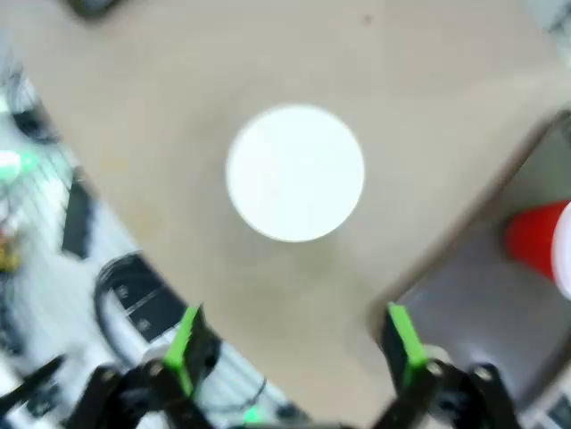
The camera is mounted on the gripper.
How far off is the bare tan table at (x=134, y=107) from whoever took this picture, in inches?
Close to 12.5 inches.
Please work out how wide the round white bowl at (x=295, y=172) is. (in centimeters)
It's about 11.5 centimeters across.
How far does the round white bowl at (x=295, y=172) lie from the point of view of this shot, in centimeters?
It's about 26.8 centimeters away.
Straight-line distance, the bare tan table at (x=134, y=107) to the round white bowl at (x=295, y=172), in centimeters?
It's about 20.3 centimeters.
